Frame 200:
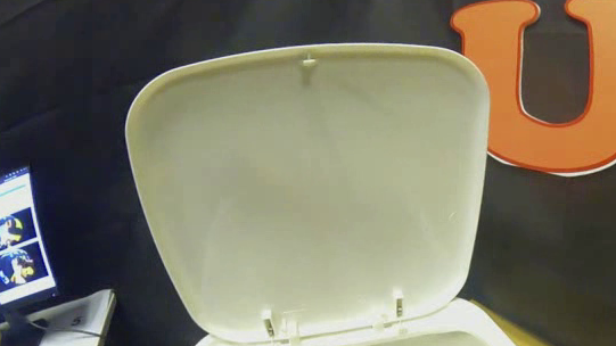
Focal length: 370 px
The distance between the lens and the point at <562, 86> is 36.8 cm.
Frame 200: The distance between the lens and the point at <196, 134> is 19.4 cm.
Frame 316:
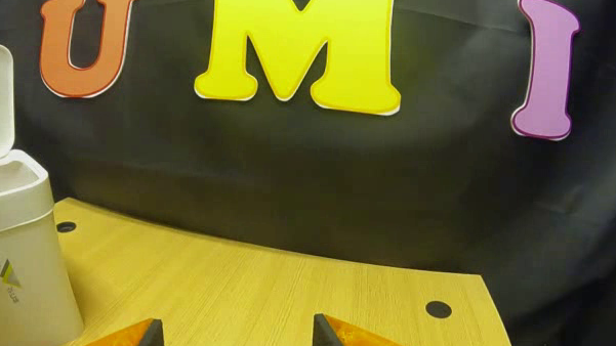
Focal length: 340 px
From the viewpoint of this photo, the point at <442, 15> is 45.2 cm away.
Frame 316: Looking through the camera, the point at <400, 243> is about 62.2 cm away.
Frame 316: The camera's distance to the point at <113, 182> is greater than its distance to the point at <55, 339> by 33.9 cm.
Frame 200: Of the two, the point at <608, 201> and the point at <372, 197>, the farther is the point at <608, 201>.
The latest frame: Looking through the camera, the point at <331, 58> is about 48.8 cm away.
